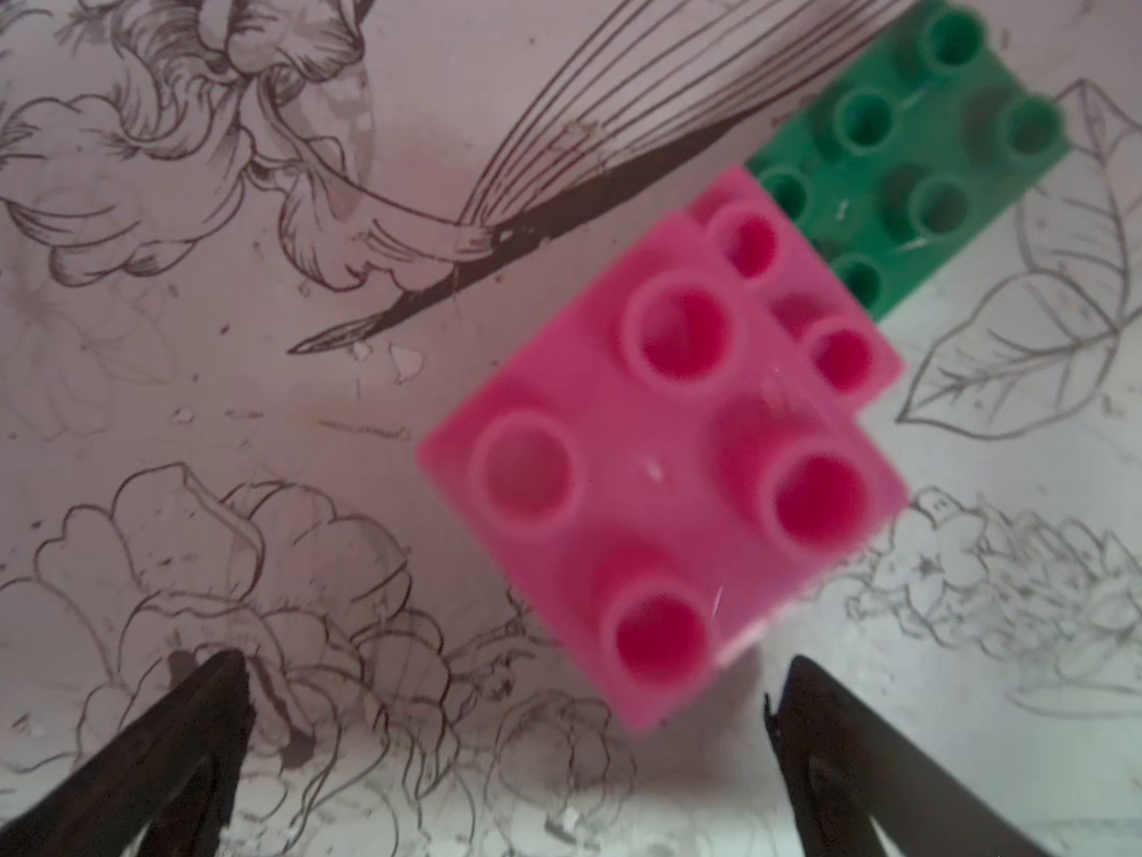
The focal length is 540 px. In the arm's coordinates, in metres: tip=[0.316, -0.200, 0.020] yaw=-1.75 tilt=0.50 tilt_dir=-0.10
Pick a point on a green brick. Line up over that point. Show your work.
Green brick: pixel (925, 136)
Going straight down, the gripper lands at: (518, 656)
Error right in the image: about 0.063 m
Error up in the image: about 0.085 m
Image right, in the arm's axes = (cos(yaw), sin(yaw)) = (cos(-1.75), sin(-1.75)) = (-0.178, -0.984)
Image up, in the arm's axes = (-sin(yaw), cos(yaw)) = (0.984, -0.178)
Move = error right * image right + error up * image up = 0.063 * (-0.178, -0.984) + 0.085 * (0.984, -0.178) = (0.072, -0.077) m
Target = tip + move = (0.316, -0.200) + (0.072, -0.077) = (0.388, -0.277) m
Distance to move = sqrt(0.072^2 + (-0.077)^2) = 0.105 m
Lined up to begin with (within 0.02 m)? 0.105 >= 0.02, so no
